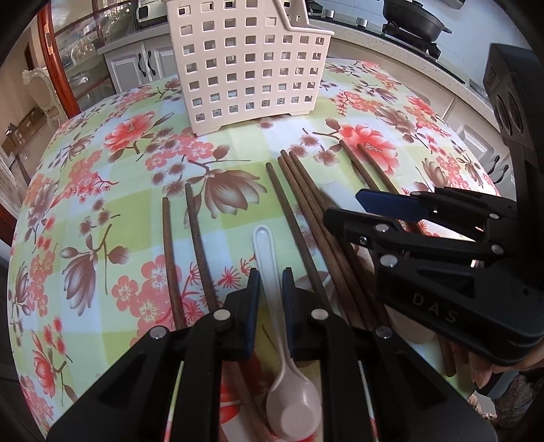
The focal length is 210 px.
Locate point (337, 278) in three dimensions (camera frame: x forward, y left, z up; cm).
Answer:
(13.2, -4.4, -3.7)

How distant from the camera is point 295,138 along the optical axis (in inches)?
7.89

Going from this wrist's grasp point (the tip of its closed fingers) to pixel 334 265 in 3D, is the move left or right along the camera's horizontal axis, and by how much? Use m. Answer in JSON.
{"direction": "right", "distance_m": 0.043}

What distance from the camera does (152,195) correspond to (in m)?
0.16

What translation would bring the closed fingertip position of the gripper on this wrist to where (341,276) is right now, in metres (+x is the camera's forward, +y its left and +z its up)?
(0.002, -0.047, 0.000)

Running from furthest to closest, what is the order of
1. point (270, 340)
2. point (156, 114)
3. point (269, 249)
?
point (156, 114)
point (269, 249)
point (270, 340)

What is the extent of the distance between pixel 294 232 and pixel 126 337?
146mm

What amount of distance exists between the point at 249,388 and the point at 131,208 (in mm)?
165

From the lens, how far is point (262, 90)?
0.583ft

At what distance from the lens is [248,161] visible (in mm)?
181

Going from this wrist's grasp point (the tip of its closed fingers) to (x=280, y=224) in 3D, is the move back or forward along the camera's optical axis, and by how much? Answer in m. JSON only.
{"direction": "forward", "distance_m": 0.022}

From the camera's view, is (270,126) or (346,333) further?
(270,126)

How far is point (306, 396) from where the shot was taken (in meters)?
0.08

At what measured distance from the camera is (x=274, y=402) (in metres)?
0.08

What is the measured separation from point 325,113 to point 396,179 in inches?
4.72

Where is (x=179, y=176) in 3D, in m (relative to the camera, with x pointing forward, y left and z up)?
(0.169, 0.081, 0.041)

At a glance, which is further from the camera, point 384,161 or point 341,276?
point 384,161

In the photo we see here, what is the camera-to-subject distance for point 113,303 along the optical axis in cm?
11.4

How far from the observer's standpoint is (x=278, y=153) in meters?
0.19

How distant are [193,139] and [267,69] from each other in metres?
0.10

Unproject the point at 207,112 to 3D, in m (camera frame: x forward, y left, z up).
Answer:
(0.174, 0.061, 0.107)

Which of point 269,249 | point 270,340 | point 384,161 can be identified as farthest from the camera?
point 384,161

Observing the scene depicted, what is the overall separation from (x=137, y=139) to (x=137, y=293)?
0.589 ft

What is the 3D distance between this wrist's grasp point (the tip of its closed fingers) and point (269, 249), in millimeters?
21

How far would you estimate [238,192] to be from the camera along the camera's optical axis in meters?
0.16

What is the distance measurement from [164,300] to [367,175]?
0.20 meters

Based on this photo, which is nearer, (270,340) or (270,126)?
(270,340)
